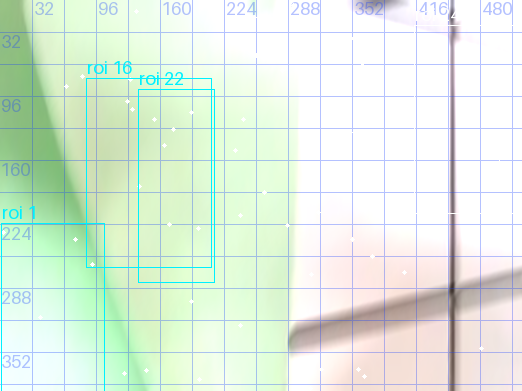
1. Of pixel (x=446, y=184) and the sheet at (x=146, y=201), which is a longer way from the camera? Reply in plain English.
Measured from the camera, the farther of pixel (x=446, y=184) and the sheet at (x=146, y=201) is pixel (x=446, y=184).
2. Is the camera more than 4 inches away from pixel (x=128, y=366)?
Yes.
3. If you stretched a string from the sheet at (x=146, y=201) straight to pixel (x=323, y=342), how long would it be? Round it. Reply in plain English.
The distance of the sheet at (x=146, y=201) from pixel (x=323, y=342) is about 3 inches.
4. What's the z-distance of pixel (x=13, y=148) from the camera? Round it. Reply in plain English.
The scene depth at pixel (x=13, y=148) is 6 inches.
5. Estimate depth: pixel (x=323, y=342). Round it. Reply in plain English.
The estimated depth of pixel (x=323, y=342) from the camera is 8 inches.
